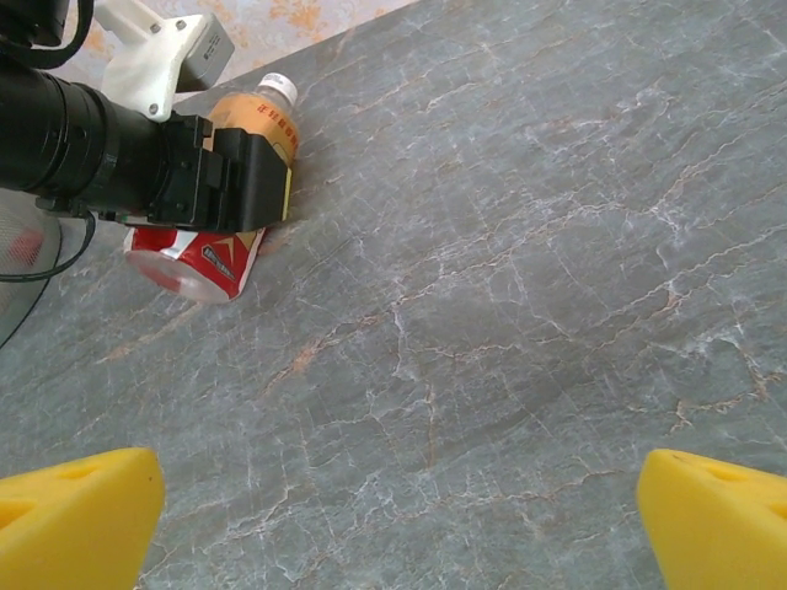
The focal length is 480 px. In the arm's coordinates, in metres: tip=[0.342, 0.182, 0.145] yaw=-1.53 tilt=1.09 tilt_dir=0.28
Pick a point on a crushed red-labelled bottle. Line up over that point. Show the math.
Crushed red-labelled bottle: at (198, 262)
Where the gripper would land: (532, 539)
Gap right in the image ≈ -0.165 m
Gap up in the image ≈ 0.151 m
Image right, in the arm's axes = (cos(yaw), sin(yaw)) = (cos(-1.53), sin(-1.53)) = (0.041, -0.999)
Image up, in the arm's axes = (-sin(yaw), cos(yaw)) = (0.999, 0.041)
Move = gap right * image right + gap up * image up = -0.165 * (0.041, -0.999) + 0.151 * (0.999, 0.041) = (0.144, 0.171) m
New position = tip + move = (0.342, 0.182) + (0.144, 0.171) = (0.486, 0.353) m
Length of the move = sqrt(0.144^2 + 0.171^2) = 0.224 m
Lined up before moving (within 0.02 m)? 0.224 >= 0.02, so no
